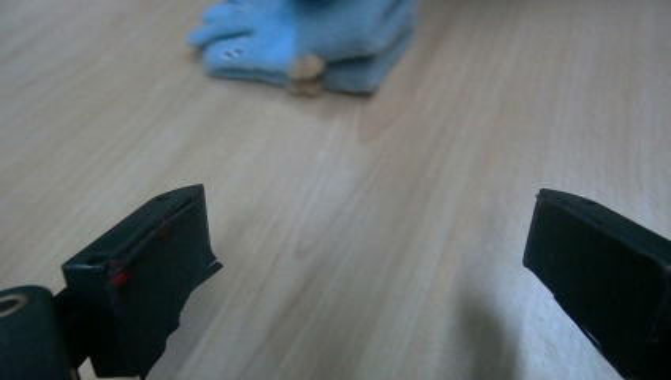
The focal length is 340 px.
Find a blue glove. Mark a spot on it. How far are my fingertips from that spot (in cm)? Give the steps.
Where the fingertips would meet: pixel (364, 213), depth ~ 11.4 cm
Blue glove: pixel (333, 40), depth ~ 16.3 cm
Forward = object depth - fingertip depth = 16.3 - 11.4 = 4.9 cm
Right of the fingertips ~ -1.1 cm
Down from the fingertips ~ -7.9 cm
Total distance = sqrt(forward**2 + right**2 + down**2) = sqrt(4.9**2 + (-1.1)**2 + (-7.9)**2) = 9.4 cm
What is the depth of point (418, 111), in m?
0.163
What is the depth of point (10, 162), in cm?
17.8
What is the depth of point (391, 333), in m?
0.110
